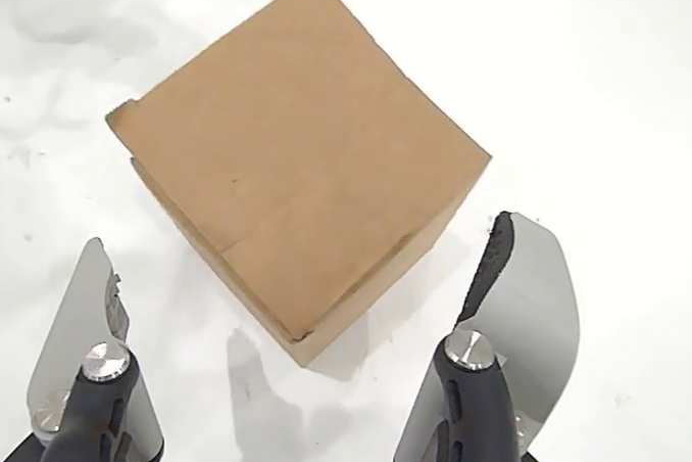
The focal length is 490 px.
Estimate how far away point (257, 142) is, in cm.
13.9
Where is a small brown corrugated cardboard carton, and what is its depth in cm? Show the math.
Position in the image: (310, 173)
Edges: (197, 249), (398, 70)
Apparent size = √((398 - 197)² + (249 - 70)²) = 269 px
Real size ≈ 7.9 cm
Distance from the camera = focal length · real size / apparent size = 490 · 7.9 / 269 = 14.4 cm
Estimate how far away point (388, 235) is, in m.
0.13
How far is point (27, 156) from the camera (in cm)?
24.9
